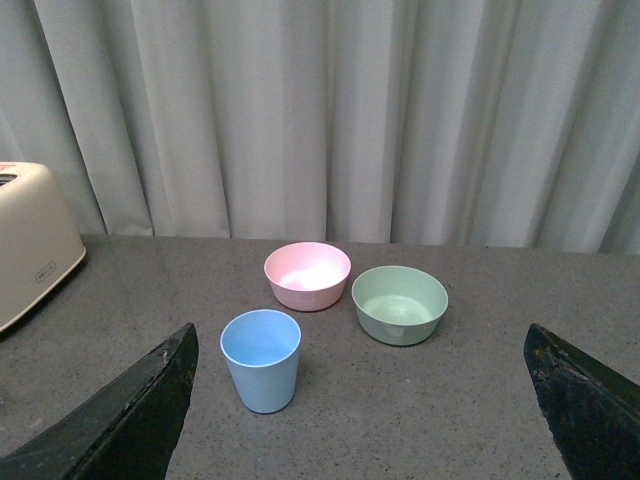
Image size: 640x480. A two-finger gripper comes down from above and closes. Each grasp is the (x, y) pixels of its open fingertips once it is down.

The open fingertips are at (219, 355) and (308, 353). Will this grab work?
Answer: Yes

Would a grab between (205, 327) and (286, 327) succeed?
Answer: No

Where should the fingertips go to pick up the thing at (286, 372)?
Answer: [[217, 363], [308, 350]]

